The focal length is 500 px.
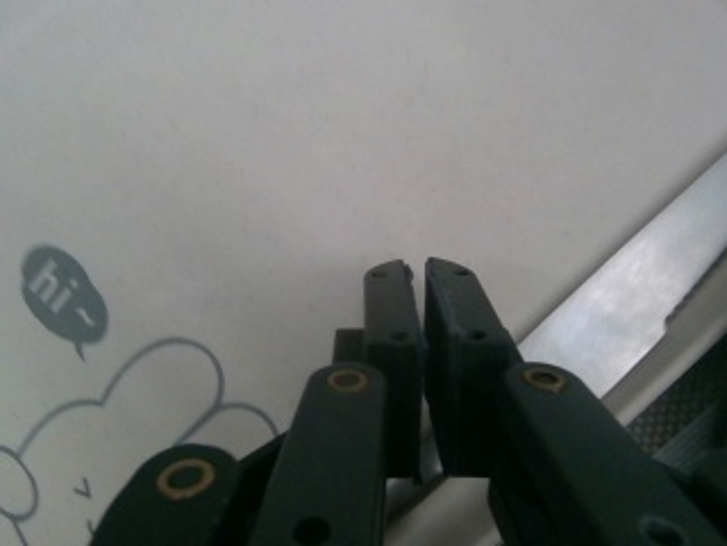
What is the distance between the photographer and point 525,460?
0.203 feet

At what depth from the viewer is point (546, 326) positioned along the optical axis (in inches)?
4.63

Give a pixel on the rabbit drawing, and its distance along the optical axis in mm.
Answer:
[117,422], 131 mm

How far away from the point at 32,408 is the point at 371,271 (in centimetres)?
10.4

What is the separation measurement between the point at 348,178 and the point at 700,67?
0.296 ft

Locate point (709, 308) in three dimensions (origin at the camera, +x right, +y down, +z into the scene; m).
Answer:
(0.079, 0.008, 0.111)

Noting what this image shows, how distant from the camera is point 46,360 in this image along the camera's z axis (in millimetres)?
135

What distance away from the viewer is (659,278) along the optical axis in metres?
0.115

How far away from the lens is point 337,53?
0.132 m

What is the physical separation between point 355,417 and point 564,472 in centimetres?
2.5

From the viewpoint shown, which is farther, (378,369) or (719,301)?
(719,301)

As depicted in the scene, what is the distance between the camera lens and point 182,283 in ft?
0.432

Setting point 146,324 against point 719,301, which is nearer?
point 719,301

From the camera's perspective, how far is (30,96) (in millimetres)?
142

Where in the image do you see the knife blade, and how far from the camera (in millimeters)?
(673,274), 114 millimeters

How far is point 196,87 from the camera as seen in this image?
0.446 ft

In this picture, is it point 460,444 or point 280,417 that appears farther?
point 280,417

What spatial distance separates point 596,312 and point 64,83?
0.157 meters

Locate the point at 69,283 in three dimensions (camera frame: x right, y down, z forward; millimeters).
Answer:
(-81, 3, 136)
